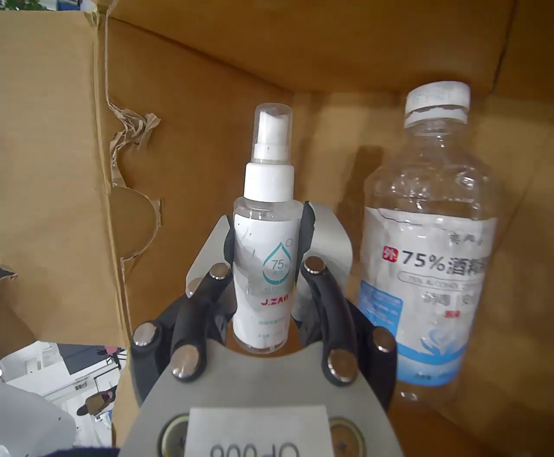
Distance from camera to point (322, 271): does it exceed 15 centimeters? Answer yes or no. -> no
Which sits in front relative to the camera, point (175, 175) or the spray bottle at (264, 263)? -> the spray bottle at (264, 263)
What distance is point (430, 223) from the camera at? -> about 9 centimeters
